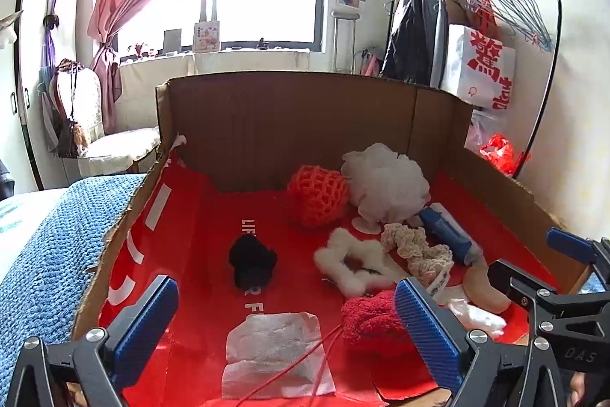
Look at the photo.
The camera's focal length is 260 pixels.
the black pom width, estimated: 0.038 m.
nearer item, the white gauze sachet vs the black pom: The white gauze sachet.
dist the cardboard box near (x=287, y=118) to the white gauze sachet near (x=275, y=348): 0.219 m.
